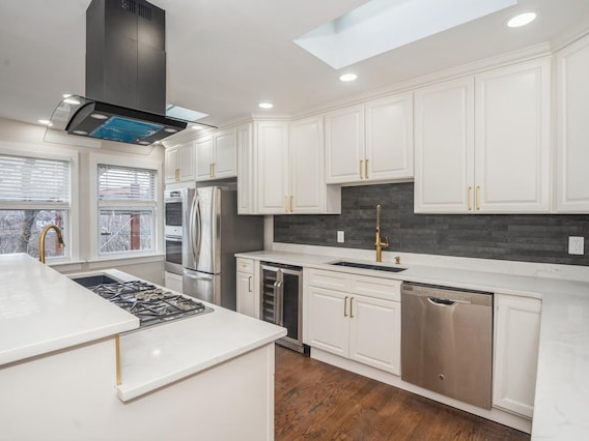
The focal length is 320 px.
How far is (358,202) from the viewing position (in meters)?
3.29

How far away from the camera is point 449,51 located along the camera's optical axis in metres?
2.13

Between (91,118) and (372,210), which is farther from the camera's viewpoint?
(372,210)

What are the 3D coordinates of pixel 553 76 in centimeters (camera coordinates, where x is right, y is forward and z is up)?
(164, 204, 92)

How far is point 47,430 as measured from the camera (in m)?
0.82

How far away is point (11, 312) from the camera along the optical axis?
0.95 meters

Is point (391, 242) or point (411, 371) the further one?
point (391, 242)

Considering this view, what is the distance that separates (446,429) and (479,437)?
182mm

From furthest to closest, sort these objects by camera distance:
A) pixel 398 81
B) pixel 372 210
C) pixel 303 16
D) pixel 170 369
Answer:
pixel 372 210 → pixel 398 81 → pixel 303 16 → pixel 170 369

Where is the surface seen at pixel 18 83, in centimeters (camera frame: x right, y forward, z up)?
(-223, 259, 111)

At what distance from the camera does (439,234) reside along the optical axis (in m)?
2.76

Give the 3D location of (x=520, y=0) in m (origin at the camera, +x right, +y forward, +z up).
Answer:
(1.14, 1.63, 1.12)

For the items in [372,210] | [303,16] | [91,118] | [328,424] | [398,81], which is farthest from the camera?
[372,210]

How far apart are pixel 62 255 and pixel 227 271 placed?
2034 millimetres

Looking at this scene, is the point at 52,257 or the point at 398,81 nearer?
the point at 398,81

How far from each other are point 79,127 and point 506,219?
2846mm

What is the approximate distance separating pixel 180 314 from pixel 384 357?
1.73 meters

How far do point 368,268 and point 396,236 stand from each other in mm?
409

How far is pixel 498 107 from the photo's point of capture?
223 centimetres

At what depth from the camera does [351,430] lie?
2021 millimetres

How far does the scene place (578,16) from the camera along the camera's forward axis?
174cm

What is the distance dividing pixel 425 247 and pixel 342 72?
163 cm

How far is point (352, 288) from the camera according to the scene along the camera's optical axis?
270 cm
